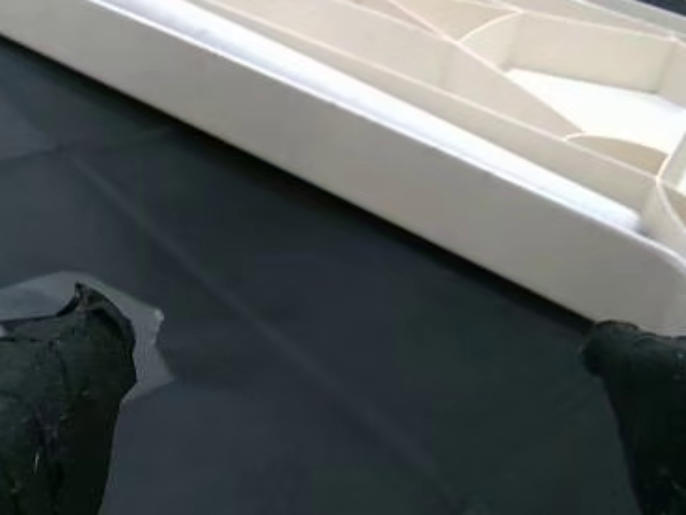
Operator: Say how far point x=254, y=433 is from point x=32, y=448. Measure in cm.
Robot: ~11.0 cm
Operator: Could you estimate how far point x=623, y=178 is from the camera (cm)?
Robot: Estimated at 25.1 cm.
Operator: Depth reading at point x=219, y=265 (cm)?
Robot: Roughly 22.8 cm.
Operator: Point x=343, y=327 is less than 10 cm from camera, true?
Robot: no
